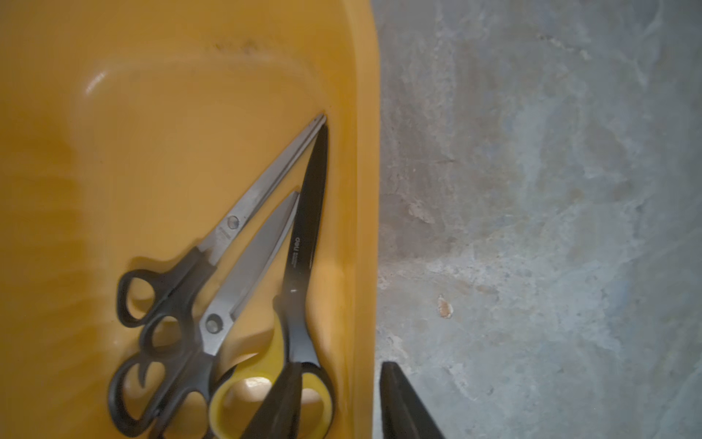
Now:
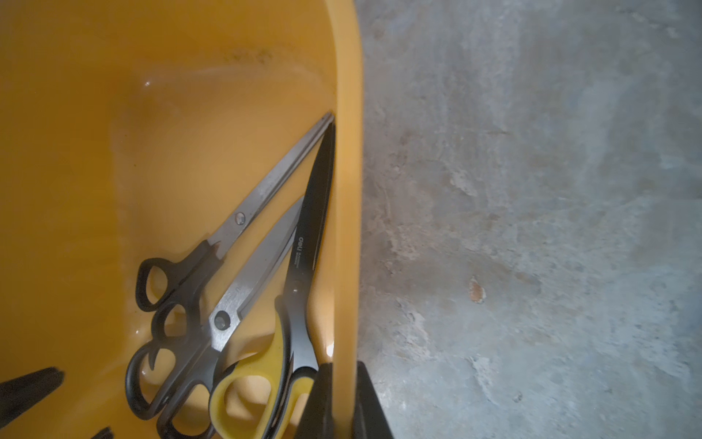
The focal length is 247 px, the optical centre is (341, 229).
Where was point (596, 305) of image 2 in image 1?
[545, 303]
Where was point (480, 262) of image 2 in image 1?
[445, 281]
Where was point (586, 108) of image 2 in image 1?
[520, 130]
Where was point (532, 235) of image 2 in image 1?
[487, 251]
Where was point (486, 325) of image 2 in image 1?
[457, 336]
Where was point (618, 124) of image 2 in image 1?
[548, 143]
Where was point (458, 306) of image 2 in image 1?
[430, 323]
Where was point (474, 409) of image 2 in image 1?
[454, 408]
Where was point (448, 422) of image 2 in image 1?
hidden
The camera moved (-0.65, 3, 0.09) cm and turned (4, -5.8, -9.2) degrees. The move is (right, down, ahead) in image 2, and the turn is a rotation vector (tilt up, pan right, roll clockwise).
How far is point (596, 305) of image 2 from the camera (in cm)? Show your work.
Match in image 1: (545, 303)
Lens distortion: small
Corrected for the turn = (545, 303) rotated by (-4, 5.8, 9.2) degrees = (580, 369)
Shift in y = 369 - 305 = 64 px
Pixels from centre = 369 - 229 = 140 px
Depth = (focal length * move down - pixels from centre * move ahead) / shift = (247 * 3 - 140 * 0.09) / 64 = (741 - 12.6) / 64 = 728.4 / 64 = 11.4 cm
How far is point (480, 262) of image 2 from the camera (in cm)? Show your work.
Match in image 1: (445, 281)
Lens distortion: small
Corrected for the turn = (445, 281) rotated by (-4, 5.8, 9.2) degrees = (466, 322)
Shift in y = 322 - 262 = 60 px
Pixels from centre = 322 - 229 = 93 px
Depth = (focal length * move down - pixels from centre * move ahead) / shift = (247 * 3 - 93 * 0.09) / 60 = (741 - 8.37) / 60 = 732.63 / 60 = 12.2 cm
